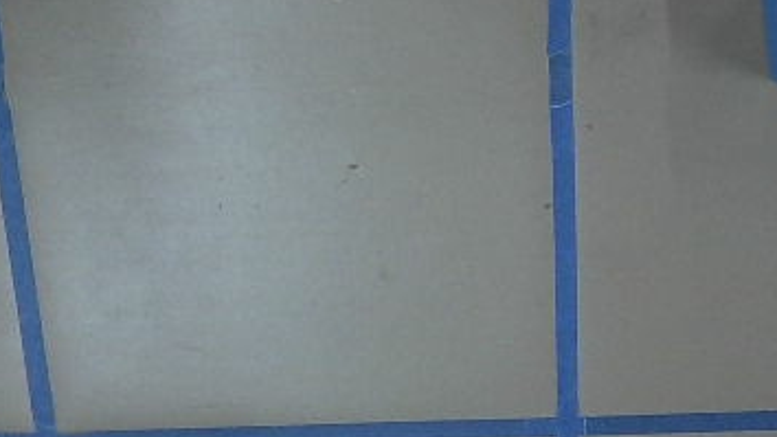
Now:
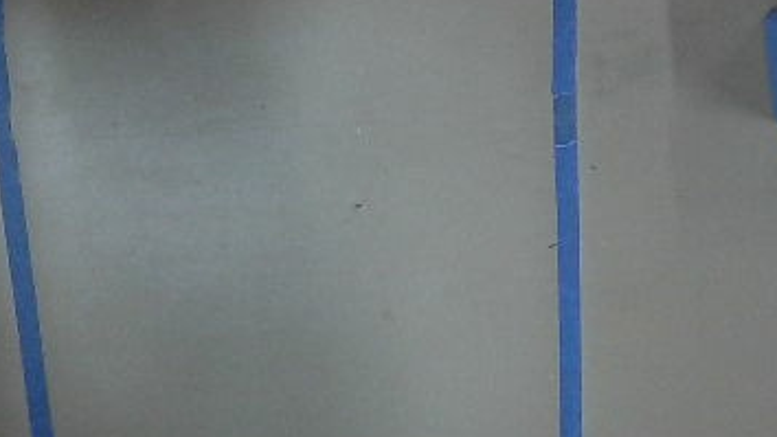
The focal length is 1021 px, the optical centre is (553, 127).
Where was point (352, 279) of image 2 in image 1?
[348, 240]
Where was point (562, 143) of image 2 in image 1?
[558, 103]
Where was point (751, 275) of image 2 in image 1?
[747, 234]
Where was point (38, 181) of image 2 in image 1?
[33, 142]
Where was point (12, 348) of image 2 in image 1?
[9, 310]
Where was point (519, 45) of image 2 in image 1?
[514, 4]
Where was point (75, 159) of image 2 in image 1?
[70, 120]
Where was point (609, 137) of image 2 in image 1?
[605, 96]
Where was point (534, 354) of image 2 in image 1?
[531, 314]
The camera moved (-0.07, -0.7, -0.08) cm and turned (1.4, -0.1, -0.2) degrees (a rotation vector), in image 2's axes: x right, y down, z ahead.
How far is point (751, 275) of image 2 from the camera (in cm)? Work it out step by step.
Match in image 1: (747, 234)
Lens distortion: small
Corrected for the turn = (747, 234) rotated by (-1.4, 0.1, 0.2) degrees = (749, 260)
Parallax in y = 260 - 275 = -15 px
Pixels from centre = 260 - 127 = 133 px
Depth = (focal length · move down - pixels from centre · move ahead) / parallax = (1021 · (-0.7) - 133 · (-0.08)) / (-15) = (-714.7 - (-10.64)) / (-15) = -704.06 / (-15) = 46.9 cm
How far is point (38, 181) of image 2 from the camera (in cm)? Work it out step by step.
Match in image 1: (33, 142)
Lens distortion: small
Corrected for the turn = (33, 142) rotated by (-1.4, 0.1, 0.2) degrees = (35, 165)
Parallax in y = 165 - 181 = -16 px
Pixels from centre = 165 - 127 = 38 px
Depth = (focal length · move down - pixels from centre · move ahead) / parallax = (1021 · (-0.7) - 38 · (-0.08)) / (-16) = (-714.7 - (-3.04)) / (-16) = -711.66 / (-16) = 44.5 cm
